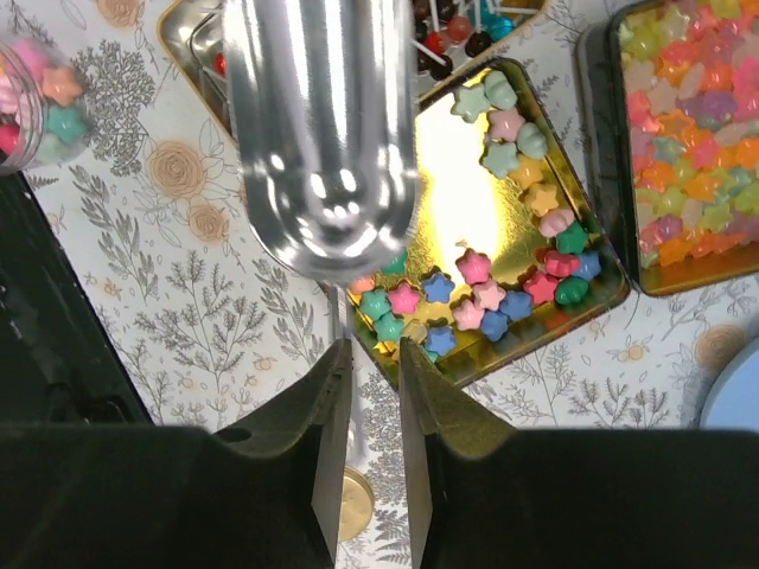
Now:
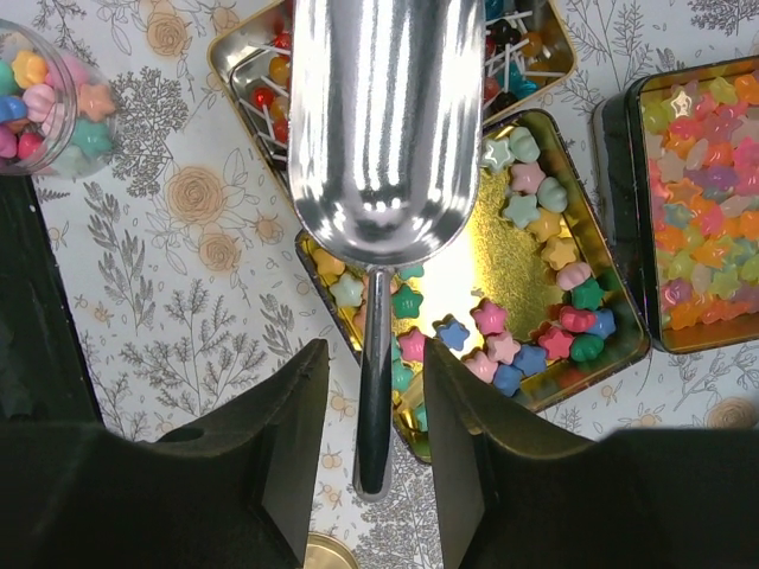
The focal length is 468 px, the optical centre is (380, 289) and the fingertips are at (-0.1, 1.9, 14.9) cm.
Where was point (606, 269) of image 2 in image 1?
[588, 214]
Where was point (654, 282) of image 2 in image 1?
[633, 228]
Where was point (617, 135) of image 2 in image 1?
[604, 66]
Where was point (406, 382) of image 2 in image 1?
[397, 332]
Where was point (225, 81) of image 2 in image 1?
[182, 54]
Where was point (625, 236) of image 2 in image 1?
[612, 174]
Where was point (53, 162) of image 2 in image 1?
[36, 154]
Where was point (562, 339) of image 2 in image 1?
[546, 284]
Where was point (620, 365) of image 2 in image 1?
[603, 308]
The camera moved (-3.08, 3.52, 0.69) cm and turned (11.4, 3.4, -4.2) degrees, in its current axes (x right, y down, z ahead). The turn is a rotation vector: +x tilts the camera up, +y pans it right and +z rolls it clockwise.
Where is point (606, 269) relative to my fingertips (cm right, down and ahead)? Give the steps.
Same point in image 1: (588, 214)
Lens distortion: small
With the camera's turn undone = (588, 214) rotated by (-11.4, -3.4, 4.2) degrees = (555, 322)
Shift in y = 322 − 269 = 53 px
Pixels from centre = 322 − 289 = 33 px
Depth = (focal length × move down − pixels from centre × move ahead) ÷ shift = (468 × 3.52 − 33 × 0.69) ÷ 53 = (1647.36 − 22.77) ÷ 53 = 1624.59 ÷ 53 = 30.7 cm
Right of the camera ≈ 15.1 cm
Down from the camera ≈ -1.3 cm
From the fingertips = (right, down, depth) − fingertips = (15.1, -1.3, 30.7) − (-0.1, 1.9, 14.9) = (15.2, -3.2, 15.8) cm
Between the fingers? no
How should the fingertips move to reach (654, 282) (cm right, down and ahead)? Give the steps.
Same point in image 1: (633, 228)
Lens distortion: small
With the camera's turn undone = (633, 228) rotated by (-11.4, -3.4, 4.2) degrees = (598, 339)
Shift in y = 339 − 282 = 57 px
Pixels from centre = 339 − 289 = 50 px
Depth = (focal length × move down − pixels from centre × move ahead) ÷ shift = (468 × 3.52 − 50 × 0.69) ÷ 57 = (1647.36 − 34.5) ÷ 57 = 1612.86 ÷ 57 = 28.3 cm
Right of the camera ≈ 16.7 cm
Down from the camera ≈ -0.4 cm
From the fingertips = (right, down, depth) − fingertips = (16.7, -0.4, 28.3) − (-0.1, 1.9, 14.9) = (16.8, -2.3, 13.4) cm
Between the fingers? no
